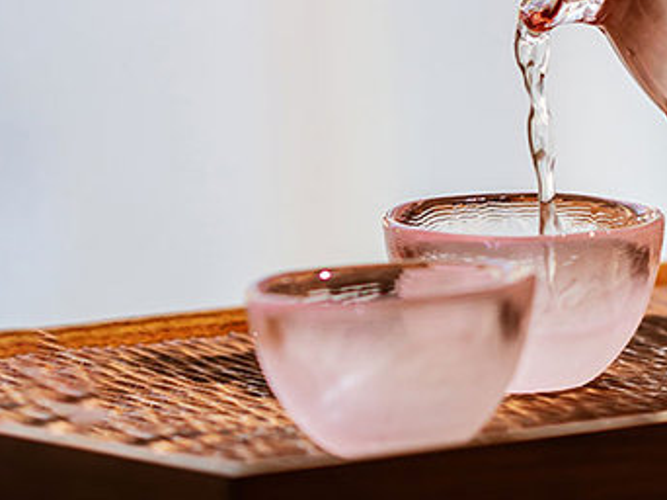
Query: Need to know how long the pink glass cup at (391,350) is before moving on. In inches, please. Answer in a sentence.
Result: At its longest, the pink glass cup at (391,350) measures roughly 2 in.
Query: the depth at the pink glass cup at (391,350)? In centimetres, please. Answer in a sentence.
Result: The pink glass cup at (391,350) is at a depth of 54 cm.
